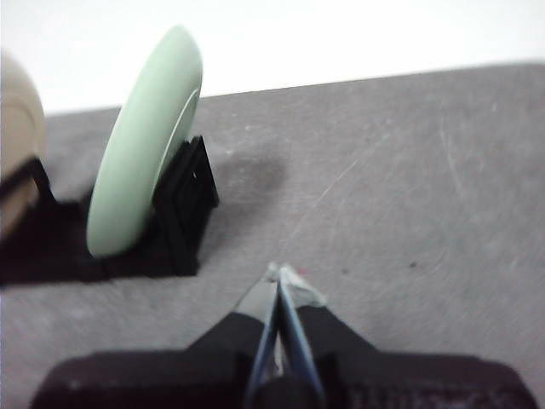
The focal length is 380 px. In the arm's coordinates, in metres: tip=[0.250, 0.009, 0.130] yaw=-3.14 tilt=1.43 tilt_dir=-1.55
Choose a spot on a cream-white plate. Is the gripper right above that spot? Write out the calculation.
Cream-white plate: at (19, 128)
Spot straight below the gripper: below the picture
Offset right in the picture ≈ -0.245 m
Offset up in the picture ≈ 0.243 m
Picture right, in the arm's axes = (cos(yaw), sin(yaw)) = (cos(-3.14), sin(-3.14)) = (-1.000, -0.002)
Picture up, in the arm's axes = (-sin(yaw), cos(yaw)) = (0.002, -1.000)
Move = offset right × picture right + offset up × picture up = -0.245 × (-1.000, -0.002) + 0.243 × (0.002, -1.000) = (0.245, -0.243) m
Target = tip + move = (0.250, 0.009) + (0.245, -0.243) = (0.495, -0.234) m
Length of the move = √(0.245² + (-0.243)²) = 0.345 m
Lined up (within 0.02 m)? 0.345 ≥ 0.02, so no
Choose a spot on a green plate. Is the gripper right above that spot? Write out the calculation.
Green plate: at (146, 141)
Spot straight below the gripper: below the picture
Offset right in the picture ≈ -0.085 m
Offset up in the picture ≈ 0.132 m
Picture right, in the arm's axes = (cos(yaw), sin(yaw)) = (cos(-3.14), sin(-3.14)) = (-1.000, -0.002)
Picture up, in the arm's axes = (-sin(yaw), cos(yaw)) = (0.002, -1.000)
Move = offset right × picture right + offset up × picture up = -0.085 × (-1.000, -0.002) + 0.132 × (0.002, -1.000) = (0.085, -0.132) m
Target = tip + move = (0.250, 0.009) + (0.085, -0.132) = (0.335, -0.123) m
Length of the move = √(0.085² + (-0.132)²) = 0.157 m
Lined up (within 0.02 m)? 0.157 ≥ 0.02, so no
